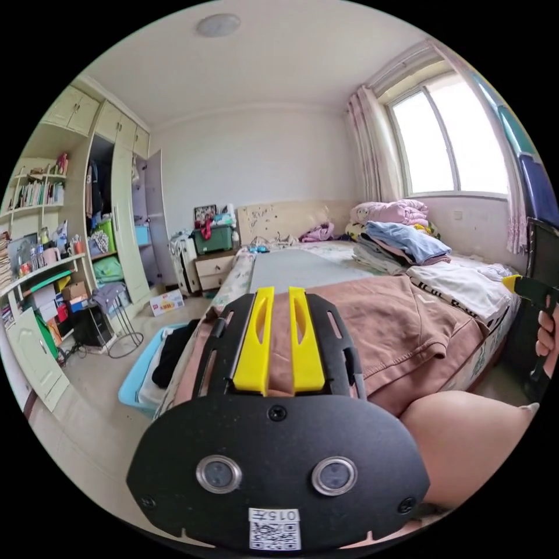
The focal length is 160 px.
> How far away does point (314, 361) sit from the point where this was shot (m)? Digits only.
0.07
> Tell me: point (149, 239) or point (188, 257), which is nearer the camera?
point (188, 257)
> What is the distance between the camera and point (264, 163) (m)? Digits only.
2.16
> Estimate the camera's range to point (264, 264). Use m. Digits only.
1.15
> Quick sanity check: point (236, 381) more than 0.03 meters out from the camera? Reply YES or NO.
YES
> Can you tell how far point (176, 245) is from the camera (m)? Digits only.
1.85
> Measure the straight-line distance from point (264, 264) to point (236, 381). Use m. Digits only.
1.11
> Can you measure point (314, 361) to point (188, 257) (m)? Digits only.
2.32
